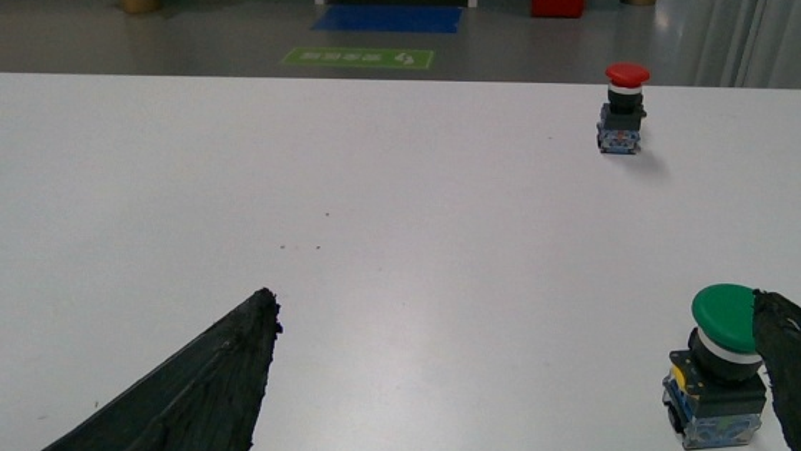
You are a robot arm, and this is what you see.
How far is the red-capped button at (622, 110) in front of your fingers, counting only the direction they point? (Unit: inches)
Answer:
15.1
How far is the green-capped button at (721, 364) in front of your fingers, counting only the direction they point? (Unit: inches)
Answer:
3.6
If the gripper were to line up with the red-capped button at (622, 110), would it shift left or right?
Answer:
right
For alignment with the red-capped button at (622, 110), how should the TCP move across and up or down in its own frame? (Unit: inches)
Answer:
5.2 right, then 5.0 down
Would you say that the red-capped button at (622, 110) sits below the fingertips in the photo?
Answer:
No
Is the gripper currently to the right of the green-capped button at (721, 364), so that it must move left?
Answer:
No
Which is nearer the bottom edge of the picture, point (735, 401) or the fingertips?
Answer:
Point (735, 401)
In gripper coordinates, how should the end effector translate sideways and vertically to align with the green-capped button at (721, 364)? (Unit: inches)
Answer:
4.0 right, then 4.6 down
